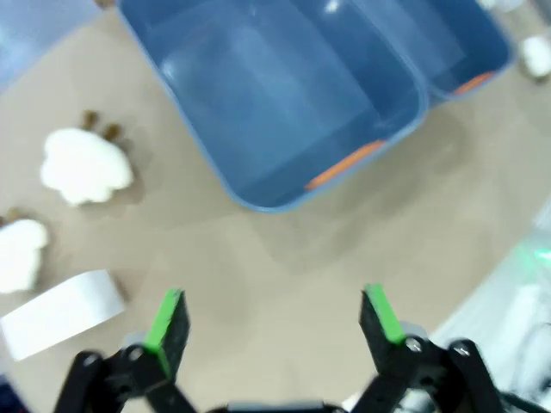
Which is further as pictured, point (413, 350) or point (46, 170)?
point (46, 170)

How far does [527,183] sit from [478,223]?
0.473ft

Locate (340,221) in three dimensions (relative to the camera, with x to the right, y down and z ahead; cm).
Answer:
(7.2, 1.1, 33.8)

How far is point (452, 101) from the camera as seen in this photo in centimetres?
37.1

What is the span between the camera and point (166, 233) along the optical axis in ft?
1.023

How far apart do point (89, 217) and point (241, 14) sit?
11.79 inches

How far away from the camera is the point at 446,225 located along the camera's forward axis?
358mm

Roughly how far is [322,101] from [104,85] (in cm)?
25.9

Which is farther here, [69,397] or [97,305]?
[97,305]

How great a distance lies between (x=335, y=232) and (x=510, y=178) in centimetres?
30.5

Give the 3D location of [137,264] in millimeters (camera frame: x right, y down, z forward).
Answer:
(-145, 56, 305)

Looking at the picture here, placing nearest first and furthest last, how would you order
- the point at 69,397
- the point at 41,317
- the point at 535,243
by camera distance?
the point at 69,397 → the point at 41,317 → the point at 535,243

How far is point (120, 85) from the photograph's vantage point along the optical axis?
31.4 centimetres

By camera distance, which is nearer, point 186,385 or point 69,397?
point 69,397

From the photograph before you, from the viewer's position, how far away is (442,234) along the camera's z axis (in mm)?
357

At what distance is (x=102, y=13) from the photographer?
31.5 cm

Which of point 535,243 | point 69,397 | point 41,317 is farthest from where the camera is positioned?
point 535,243

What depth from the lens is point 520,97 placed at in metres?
0.397

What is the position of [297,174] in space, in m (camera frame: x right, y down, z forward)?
(0.024, -0.039, 0.331)

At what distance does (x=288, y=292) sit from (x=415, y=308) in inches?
6.42

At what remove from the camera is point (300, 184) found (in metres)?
0.331

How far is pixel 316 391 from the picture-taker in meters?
0.323

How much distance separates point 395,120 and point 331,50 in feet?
0.397
